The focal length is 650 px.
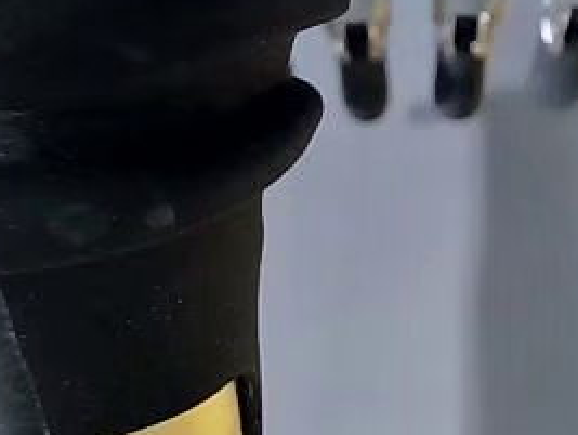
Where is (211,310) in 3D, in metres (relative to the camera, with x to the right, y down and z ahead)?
(-0.010, 0.012, 0.088)

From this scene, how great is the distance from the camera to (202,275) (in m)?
0.08

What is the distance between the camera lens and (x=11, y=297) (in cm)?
7.9

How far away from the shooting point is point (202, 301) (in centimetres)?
8.6

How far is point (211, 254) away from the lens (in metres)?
0.08

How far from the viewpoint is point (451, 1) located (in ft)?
0.50

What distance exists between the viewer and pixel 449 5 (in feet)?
0.52

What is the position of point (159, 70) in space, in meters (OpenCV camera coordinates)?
(-0.012, -0.014, 0.061)

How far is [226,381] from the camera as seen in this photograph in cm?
9.6

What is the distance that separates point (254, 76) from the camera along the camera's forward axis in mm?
71

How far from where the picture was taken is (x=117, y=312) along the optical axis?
83 mm

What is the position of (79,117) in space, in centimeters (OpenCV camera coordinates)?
(-1.9, -0.9, 6.4)
